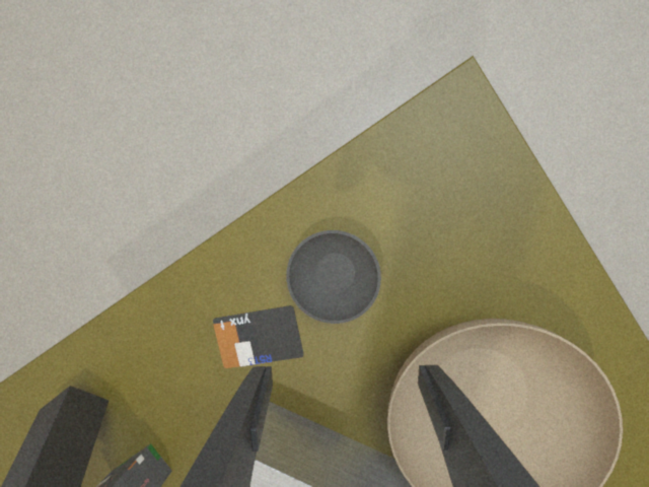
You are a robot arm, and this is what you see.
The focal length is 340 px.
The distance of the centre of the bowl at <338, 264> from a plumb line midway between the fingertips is 22 mm.
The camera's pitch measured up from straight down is 10 deg.
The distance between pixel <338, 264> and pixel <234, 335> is 130 mm.
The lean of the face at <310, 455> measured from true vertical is 0 deg.
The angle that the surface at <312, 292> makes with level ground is 38 deg.
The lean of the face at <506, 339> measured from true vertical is 55 deg.
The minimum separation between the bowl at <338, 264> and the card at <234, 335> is 23 mm.
